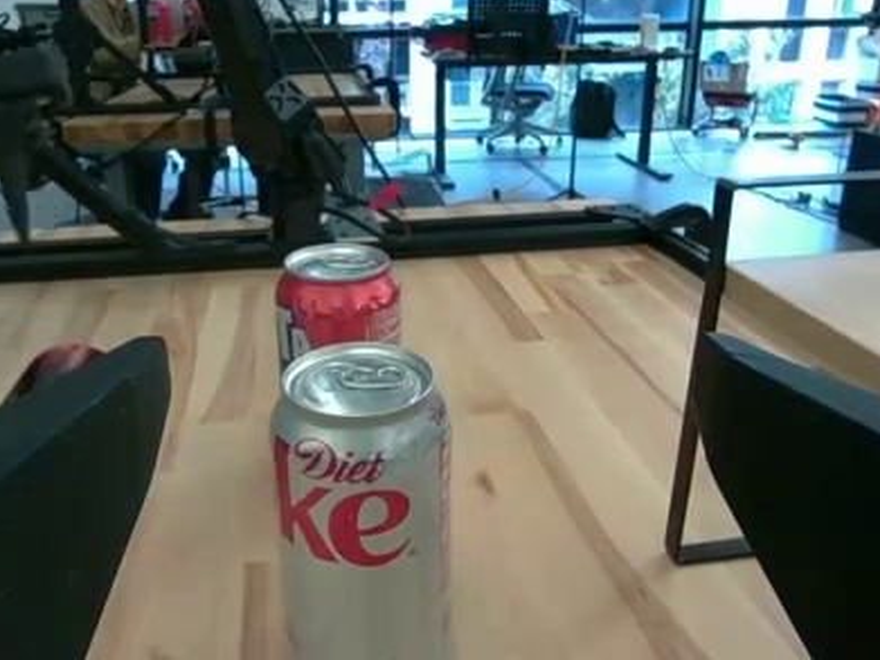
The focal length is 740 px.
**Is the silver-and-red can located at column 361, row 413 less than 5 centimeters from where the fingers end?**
No

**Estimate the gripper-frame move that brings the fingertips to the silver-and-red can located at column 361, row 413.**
1.6 centimeters left, then 7.5 centimeters down, then 10.6 centimeters forward

